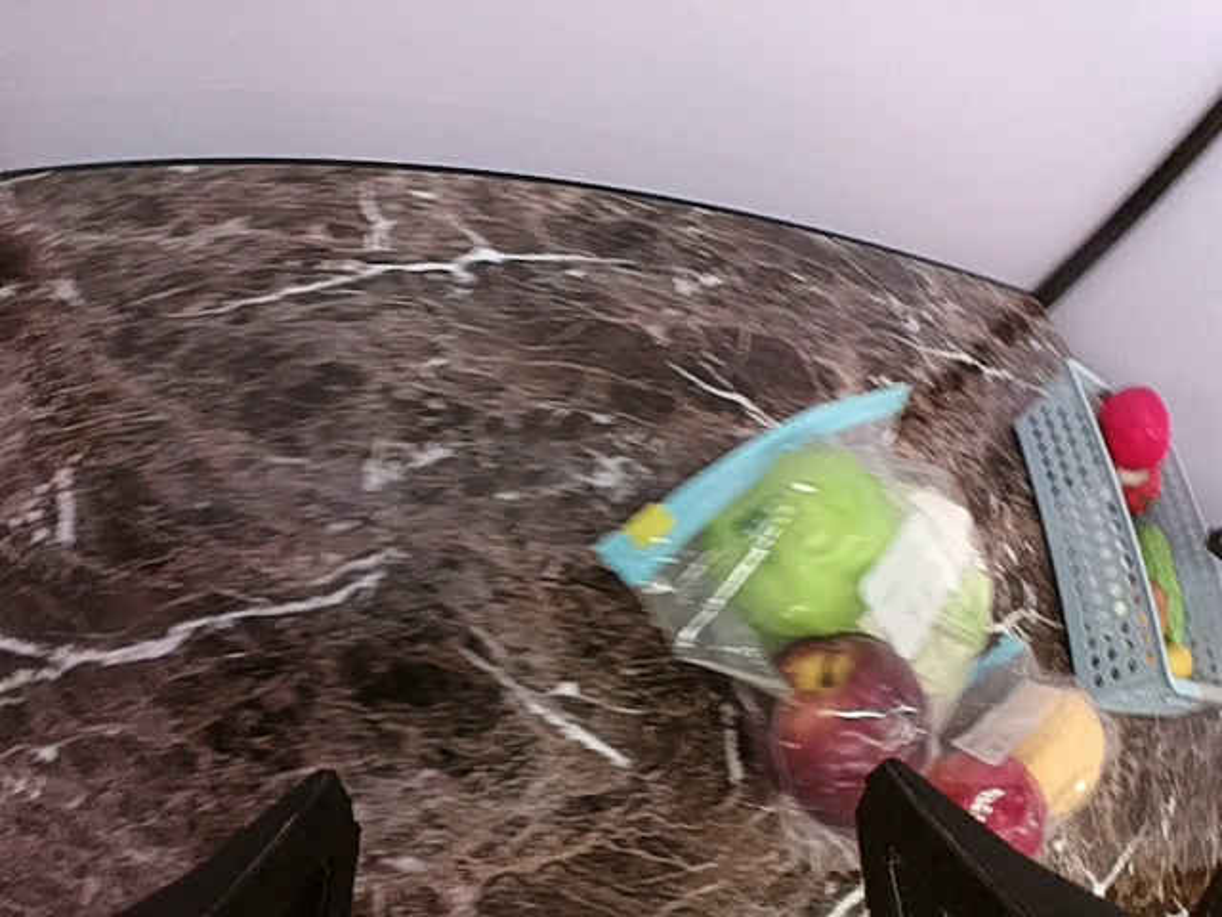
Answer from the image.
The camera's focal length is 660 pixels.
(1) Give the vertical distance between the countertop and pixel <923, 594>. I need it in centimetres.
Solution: 10.7 centimeters.
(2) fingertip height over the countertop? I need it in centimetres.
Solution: 16.5 centimeters.
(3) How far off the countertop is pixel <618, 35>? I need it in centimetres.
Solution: 11.4 centimeters.
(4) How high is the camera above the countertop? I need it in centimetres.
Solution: 26.5 centimeters.
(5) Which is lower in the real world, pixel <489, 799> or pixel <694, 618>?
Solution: Pixel <489, 799>.
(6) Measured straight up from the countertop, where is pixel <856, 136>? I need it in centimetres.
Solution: 9.3 centimeters.
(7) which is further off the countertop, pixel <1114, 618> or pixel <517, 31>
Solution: Pixel <517, 31>.
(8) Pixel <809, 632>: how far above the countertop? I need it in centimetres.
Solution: 8.4 centimeters.
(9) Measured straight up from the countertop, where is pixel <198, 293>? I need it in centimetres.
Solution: 0.0 centimeters.
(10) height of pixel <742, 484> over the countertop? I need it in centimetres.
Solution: 10.4 centimeters.
